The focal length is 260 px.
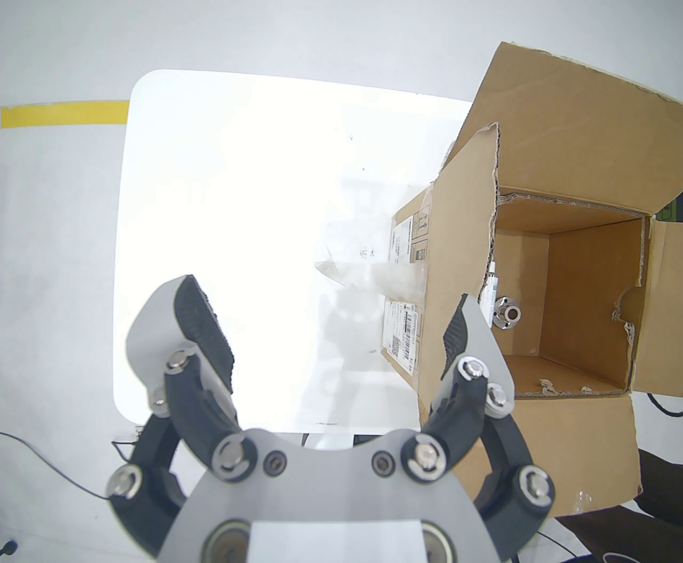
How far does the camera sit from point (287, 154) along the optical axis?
0.414 m

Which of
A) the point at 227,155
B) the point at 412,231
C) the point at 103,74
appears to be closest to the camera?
the point at 412,231

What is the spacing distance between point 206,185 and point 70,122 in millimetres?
1168

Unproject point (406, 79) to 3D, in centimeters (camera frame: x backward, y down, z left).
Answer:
(-102.5, -85.4, -30.9)

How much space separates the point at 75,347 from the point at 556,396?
4.846ft

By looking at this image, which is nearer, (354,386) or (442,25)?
(354,386)

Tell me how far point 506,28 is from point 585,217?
54.46 inches

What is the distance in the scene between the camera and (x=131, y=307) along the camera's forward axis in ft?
1.321

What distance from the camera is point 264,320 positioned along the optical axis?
42.0cm

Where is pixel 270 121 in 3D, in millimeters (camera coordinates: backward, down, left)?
(-411, -268, 102)

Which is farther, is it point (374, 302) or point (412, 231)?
point (374, 302)

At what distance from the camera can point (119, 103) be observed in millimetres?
973

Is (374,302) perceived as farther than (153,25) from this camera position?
No

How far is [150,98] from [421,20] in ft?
4.080

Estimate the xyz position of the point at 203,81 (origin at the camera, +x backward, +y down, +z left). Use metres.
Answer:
(-0.400, -0.335, 0.215)

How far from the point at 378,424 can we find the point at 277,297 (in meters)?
0.283

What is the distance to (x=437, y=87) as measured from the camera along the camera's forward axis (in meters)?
1.036

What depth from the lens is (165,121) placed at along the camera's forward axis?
1.302 ft

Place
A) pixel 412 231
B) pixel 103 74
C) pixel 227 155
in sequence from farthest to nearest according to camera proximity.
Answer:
pixel 103 74 > pixel 227 155 > pixel 412 231

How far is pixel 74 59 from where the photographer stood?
36.40 inches

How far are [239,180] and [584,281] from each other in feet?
1.848

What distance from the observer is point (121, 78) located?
0.945 meters

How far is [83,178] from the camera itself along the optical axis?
0.967 m
